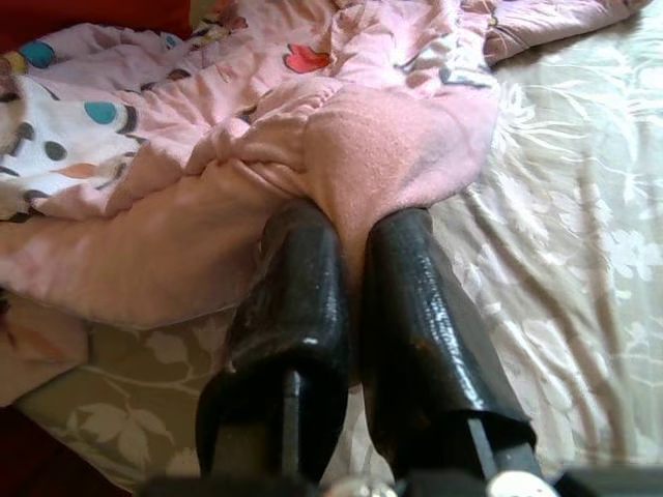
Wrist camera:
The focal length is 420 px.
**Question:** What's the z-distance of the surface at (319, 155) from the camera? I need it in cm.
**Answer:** Somewhere near 8.4 centimeters.

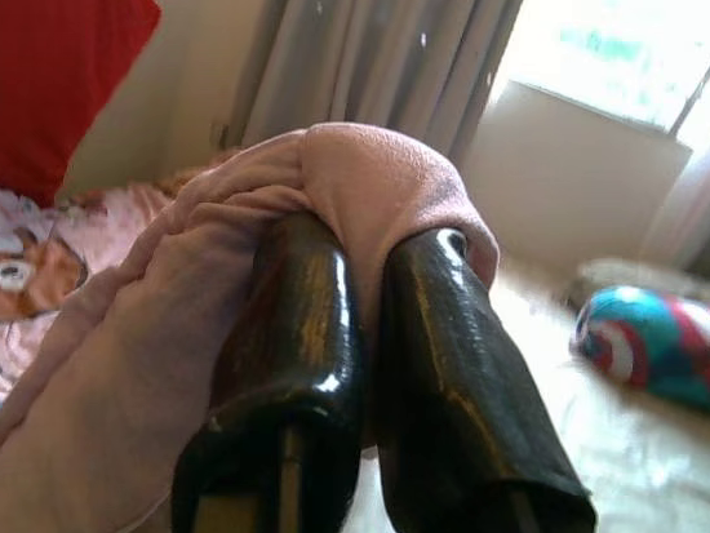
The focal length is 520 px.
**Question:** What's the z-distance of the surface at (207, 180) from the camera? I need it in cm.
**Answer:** Somewhere near 10.8 centimeters.

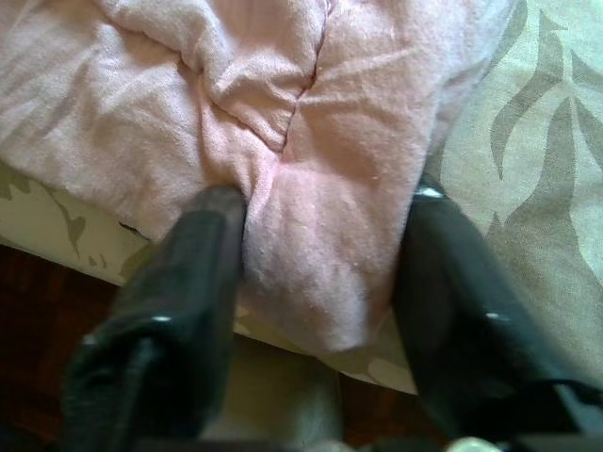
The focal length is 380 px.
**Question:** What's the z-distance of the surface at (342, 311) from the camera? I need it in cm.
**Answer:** Somewhere near 7.9 centimeters.

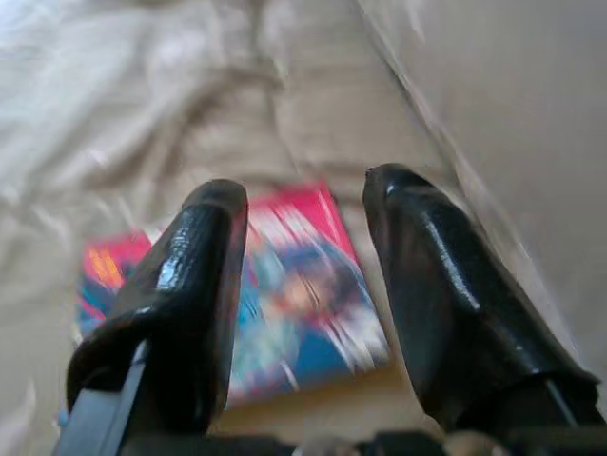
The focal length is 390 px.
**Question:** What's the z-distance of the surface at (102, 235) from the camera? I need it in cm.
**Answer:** Somewhere near 31.6 centimeters.

